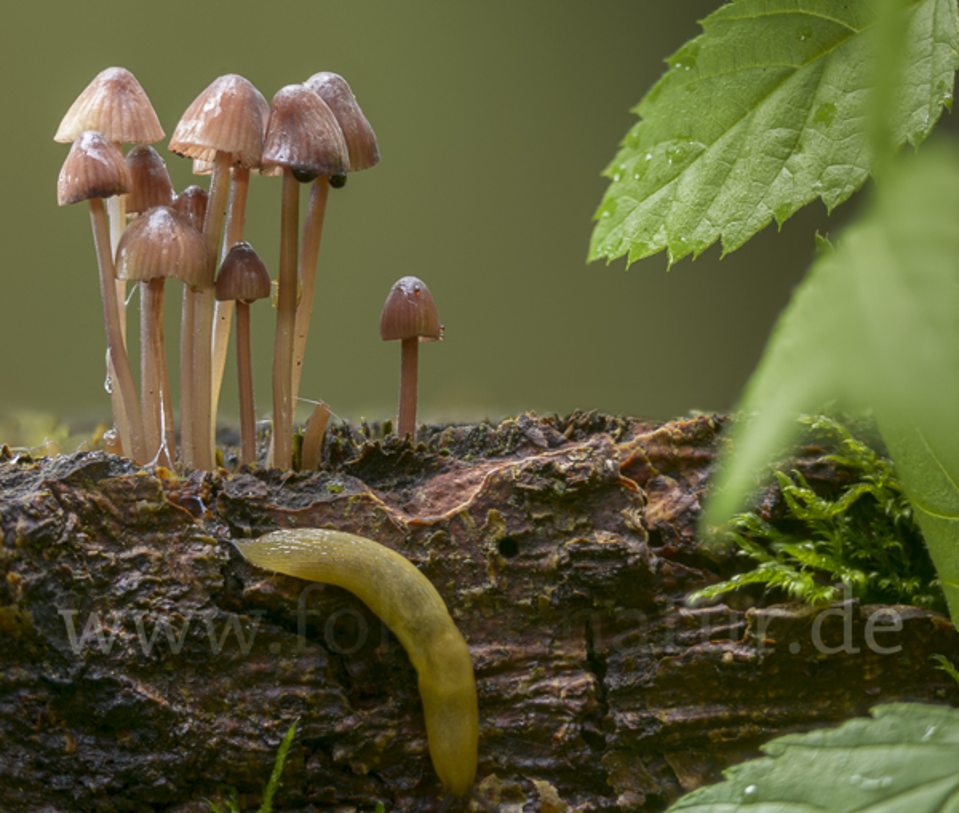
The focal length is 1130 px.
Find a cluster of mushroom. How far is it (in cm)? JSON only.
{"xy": [211, 243], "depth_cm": 14.6}
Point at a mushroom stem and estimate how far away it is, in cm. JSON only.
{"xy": [206, 315], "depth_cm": 15.1}
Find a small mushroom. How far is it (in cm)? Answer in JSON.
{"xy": [221, 146], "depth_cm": 13.6}
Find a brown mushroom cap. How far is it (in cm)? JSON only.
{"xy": [112, 111], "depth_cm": 14.5}
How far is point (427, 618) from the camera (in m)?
0.12
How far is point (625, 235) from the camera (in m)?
0.10
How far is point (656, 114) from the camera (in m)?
0.10
